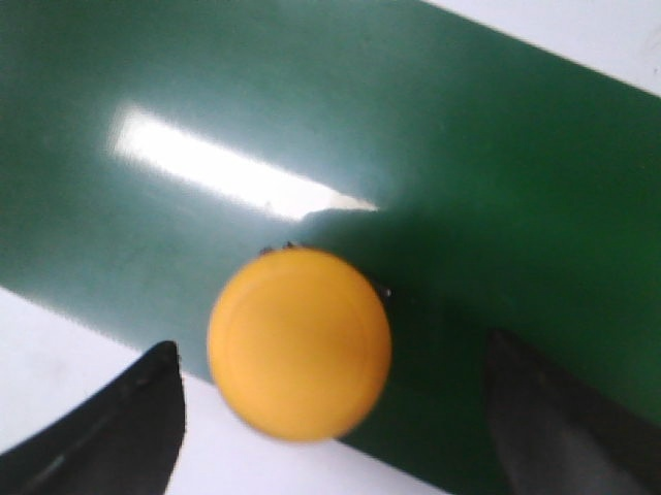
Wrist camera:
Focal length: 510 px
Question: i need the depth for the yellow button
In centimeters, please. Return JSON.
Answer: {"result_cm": 11.6}

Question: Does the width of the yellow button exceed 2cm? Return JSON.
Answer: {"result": true}

